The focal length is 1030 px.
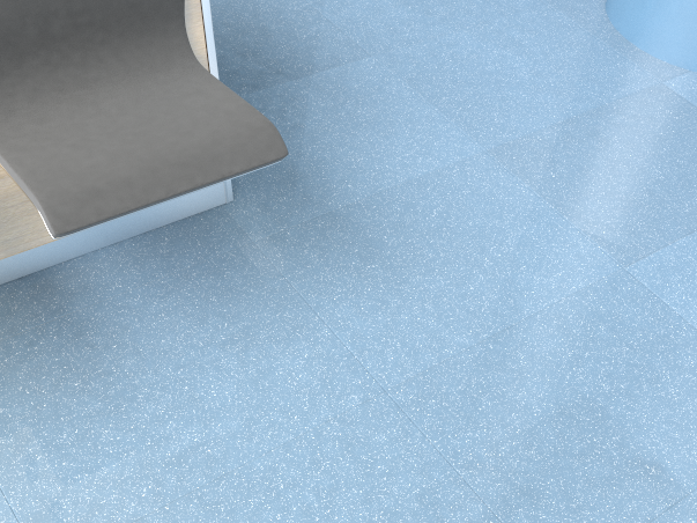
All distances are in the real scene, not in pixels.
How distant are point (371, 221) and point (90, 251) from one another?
0.66 metres

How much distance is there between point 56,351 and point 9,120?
464 mm

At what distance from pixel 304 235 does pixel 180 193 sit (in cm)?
57

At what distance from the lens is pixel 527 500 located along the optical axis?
1965 mm

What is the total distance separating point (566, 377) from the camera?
2199 mm

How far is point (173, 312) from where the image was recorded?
215 cm

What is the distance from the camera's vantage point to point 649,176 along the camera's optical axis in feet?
9.04

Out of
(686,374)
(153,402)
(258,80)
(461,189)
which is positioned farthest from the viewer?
(258,80)

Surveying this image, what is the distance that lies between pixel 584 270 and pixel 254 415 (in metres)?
0.91

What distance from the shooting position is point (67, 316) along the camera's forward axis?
210 centimetres

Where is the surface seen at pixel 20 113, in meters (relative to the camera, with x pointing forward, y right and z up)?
(1.94, -0.63, 0.28)

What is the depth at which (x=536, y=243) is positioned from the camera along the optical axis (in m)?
2.49

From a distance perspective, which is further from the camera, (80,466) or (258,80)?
(258,80)

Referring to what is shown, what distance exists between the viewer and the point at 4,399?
1935mm

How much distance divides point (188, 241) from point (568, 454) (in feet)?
3.06

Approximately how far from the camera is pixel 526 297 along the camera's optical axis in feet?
7.72

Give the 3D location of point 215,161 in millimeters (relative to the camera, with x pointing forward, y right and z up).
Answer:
(1906, -249, 187)

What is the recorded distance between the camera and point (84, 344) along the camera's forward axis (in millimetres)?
2059

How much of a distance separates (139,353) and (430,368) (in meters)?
0.60

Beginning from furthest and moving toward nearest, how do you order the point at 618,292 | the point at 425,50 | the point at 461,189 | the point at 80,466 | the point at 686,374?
the point at 425,50 > the point at 461,189 > the point at 618,292 > the point at 686,374 > the point at 80,466

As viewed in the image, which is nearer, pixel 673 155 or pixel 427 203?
pixel 427 203

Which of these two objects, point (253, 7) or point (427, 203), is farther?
point (253, 7)

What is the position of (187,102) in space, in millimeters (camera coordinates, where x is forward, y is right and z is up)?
(2028, -322, 318)
